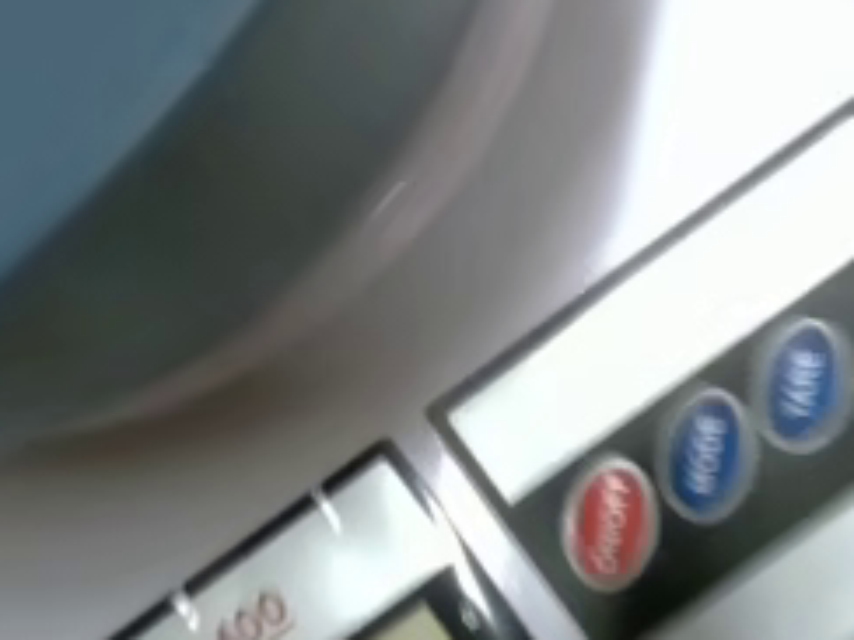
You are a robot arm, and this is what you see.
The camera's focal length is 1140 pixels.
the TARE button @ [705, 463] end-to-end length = 1.6 centimeters
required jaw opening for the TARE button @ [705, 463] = 1.1 centimeters
